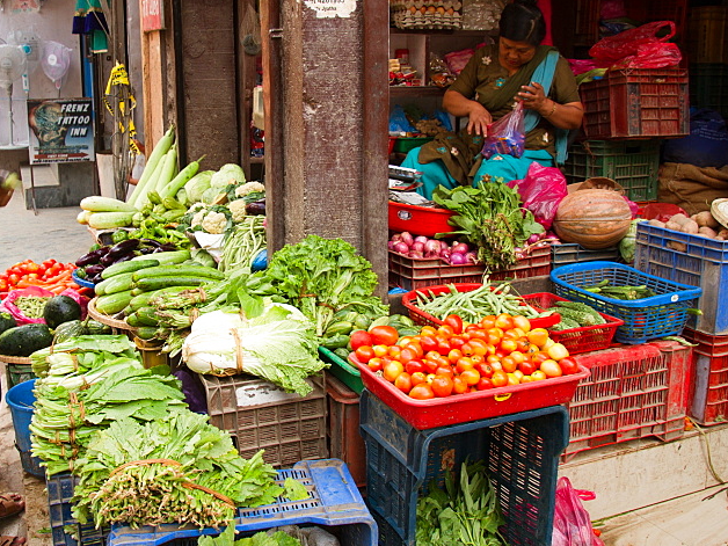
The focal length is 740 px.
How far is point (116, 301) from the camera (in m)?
4.211
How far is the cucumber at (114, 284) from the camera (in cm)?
429.3
